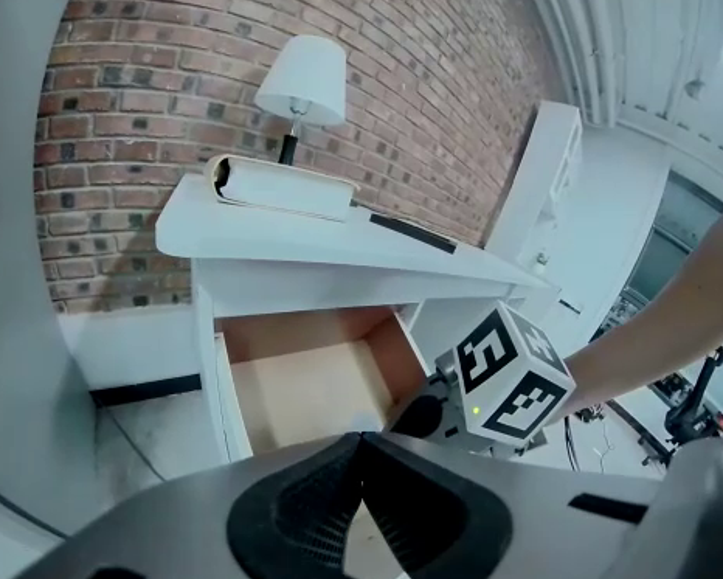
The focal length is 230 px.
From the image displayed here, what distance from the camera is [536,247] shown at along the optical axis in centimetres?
187.3

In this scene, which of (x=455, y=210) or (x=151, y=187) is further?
(x=455, y=210)

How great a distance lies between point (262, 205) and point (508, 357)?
246 millimetres

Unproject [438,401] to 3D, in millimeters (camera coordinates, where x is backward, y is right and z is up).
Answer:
(-209, 77, -108)

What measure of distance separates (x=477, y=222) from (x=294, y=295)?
159.6 centimetres

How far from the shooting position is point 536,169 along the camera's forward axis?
1307 millimetres

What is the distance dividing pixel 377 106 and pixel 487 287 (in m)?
0.696

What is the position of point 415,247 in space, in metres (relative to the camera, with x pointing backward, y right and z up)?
(-0.288, 0.066, 0.052)

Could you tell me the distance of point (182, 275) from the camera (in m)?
0.594

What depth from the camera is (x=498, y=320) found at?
15.6cm

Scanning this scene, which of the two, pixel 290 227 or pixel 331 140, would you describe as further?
pixel 331 140

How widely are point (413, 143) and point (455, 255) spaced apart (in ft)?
2.447

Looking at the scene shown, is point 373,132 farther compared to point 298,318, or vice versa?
point 373,132

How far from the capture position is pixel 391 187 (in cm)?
93.6

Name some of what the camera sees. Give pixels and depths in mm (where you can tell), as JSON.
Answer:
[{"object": "drawer", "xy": [311, 387], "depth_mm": 339}, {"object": "brick wall", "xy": [165, 100]}, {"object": "lamp", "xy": [301, 84]}, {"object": "thick book", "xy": [281, 185], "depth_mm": 223}]

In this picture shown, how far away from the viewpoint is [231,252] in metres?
0.120

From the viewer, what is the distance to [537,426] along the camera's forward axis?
13.0cm

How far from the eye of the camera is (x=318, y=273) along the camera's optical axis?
0.229 m
